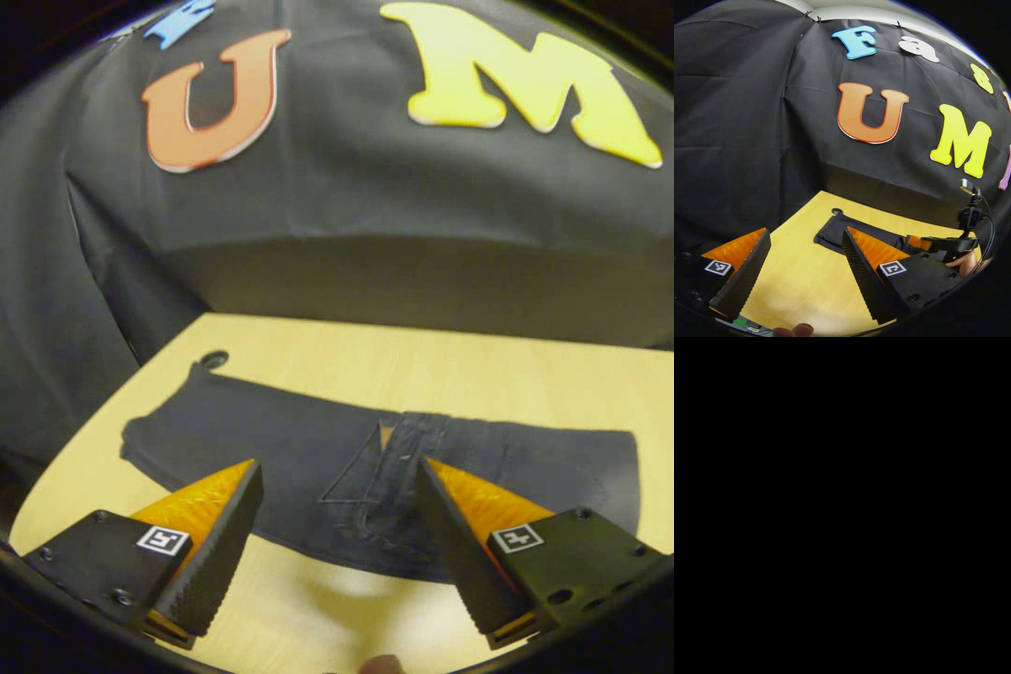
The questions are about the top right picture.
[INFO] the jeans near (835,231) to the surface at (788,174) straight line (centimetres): 41.6
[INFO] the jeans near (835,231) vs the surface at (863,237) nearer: surface at (863,237)
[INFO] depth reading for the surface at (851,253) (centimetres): 10.9
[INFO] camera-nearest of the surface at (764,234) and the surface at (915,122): surface at (764,234)
